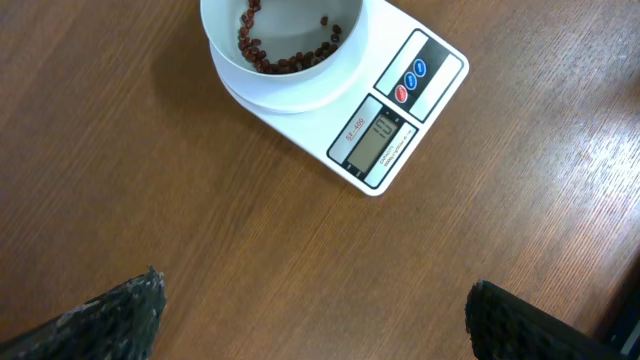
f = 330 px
How far to go forward till I'm level with the white scale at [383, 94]? Tell me briefly. 22.3 centimeters ahead.
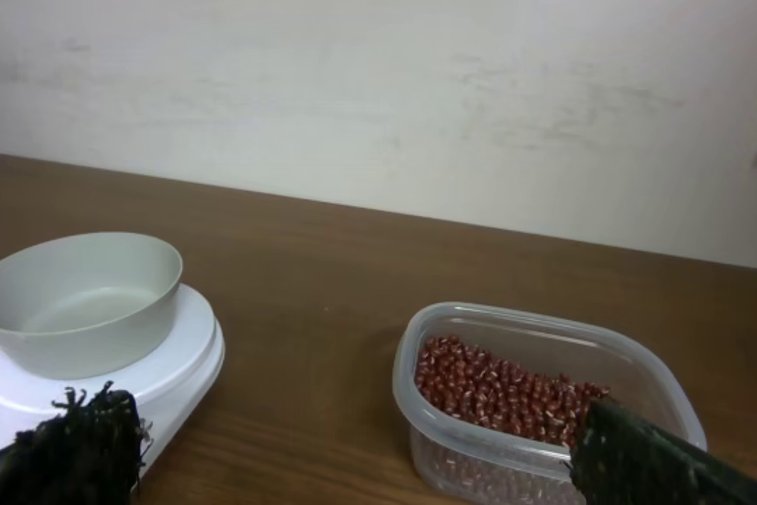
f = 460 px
How far to go forward till I'm level with the bowl at [70, 302]? Tell me briefly. 21.4 centimeters ahead.
